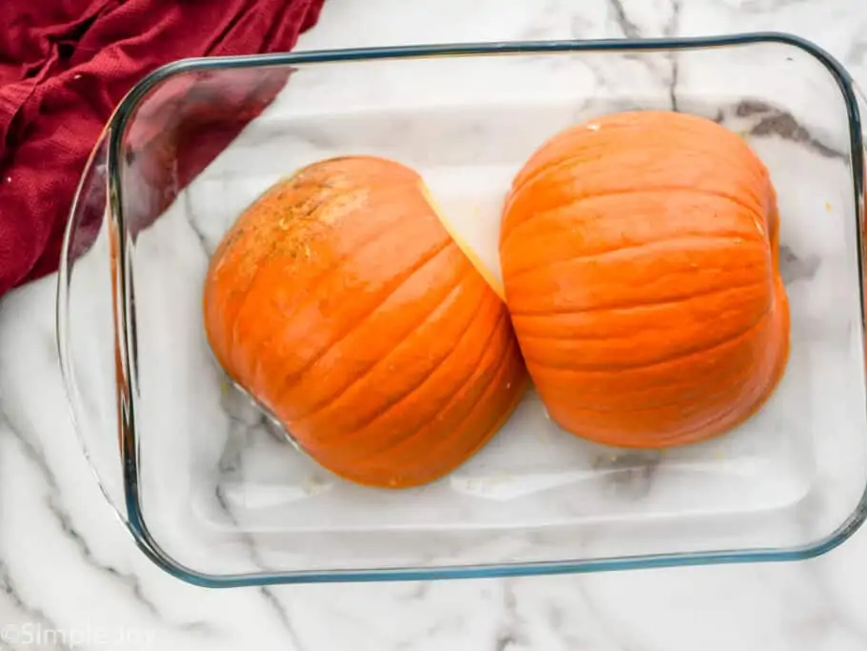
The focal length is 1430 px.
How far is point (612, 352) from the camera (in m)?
0.572
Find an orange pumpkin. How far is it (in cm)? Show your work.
Position in the image: (646, 278)
Opposite edges: (622, 114), (669, 445)
Size in pixels = sqrt((669 - 622)^2 + (445 - 114)^2) = 334 px
True size ≈ 13.4 cm
Distance from the camera = focal length * true size / size in pixels = 1430 * 13.4 / 334 = 57.4 cm
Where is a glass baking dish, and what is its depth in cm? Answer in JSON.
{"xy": [468, 162], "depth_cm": 66.9}
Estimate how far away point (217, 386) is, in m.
0.658
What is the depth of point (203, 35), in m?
0.668
